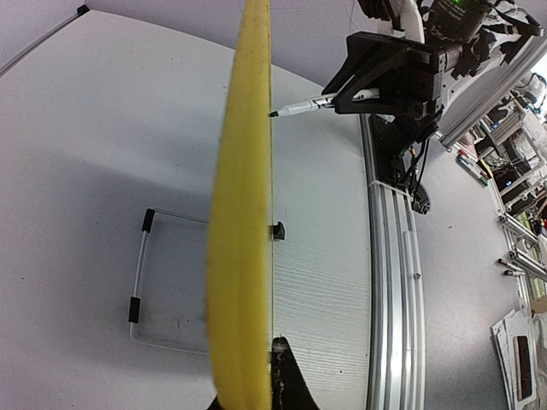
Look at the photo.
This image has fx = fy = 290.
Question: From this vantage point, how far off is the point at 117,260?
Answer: Around 0.289 meters.

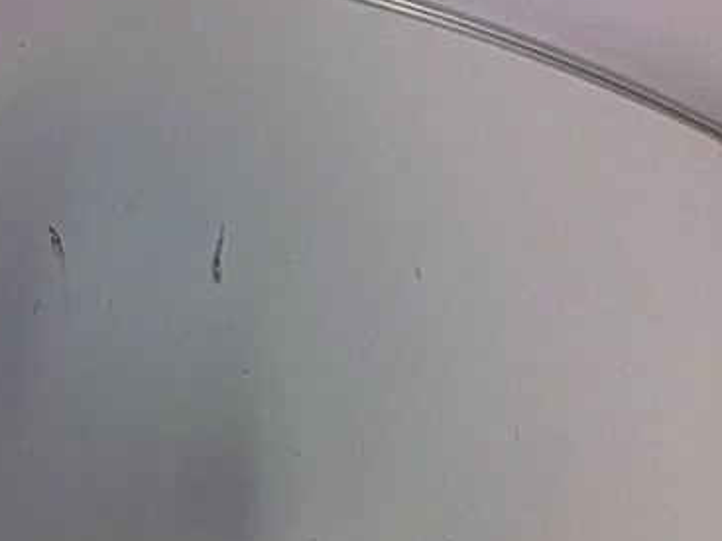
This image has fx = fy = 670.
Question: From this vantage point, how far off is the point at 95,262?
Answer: Around 0.236 meters.

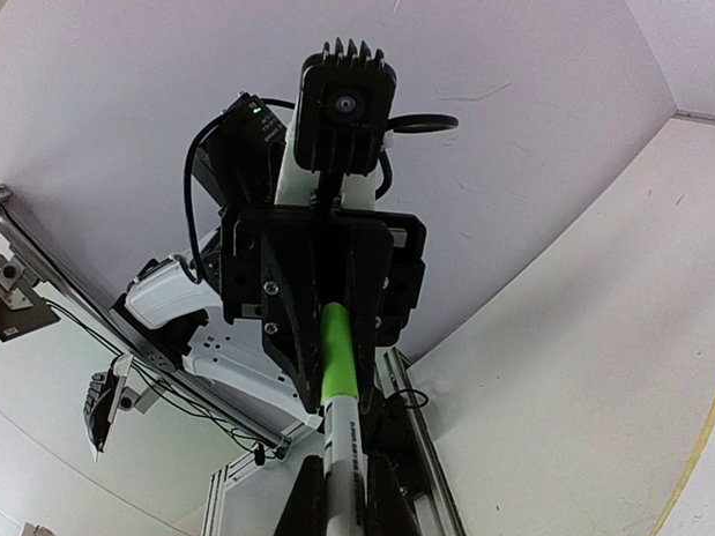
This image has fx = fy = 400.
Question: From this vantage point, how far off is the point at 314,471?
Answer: Around 0.083 meters.

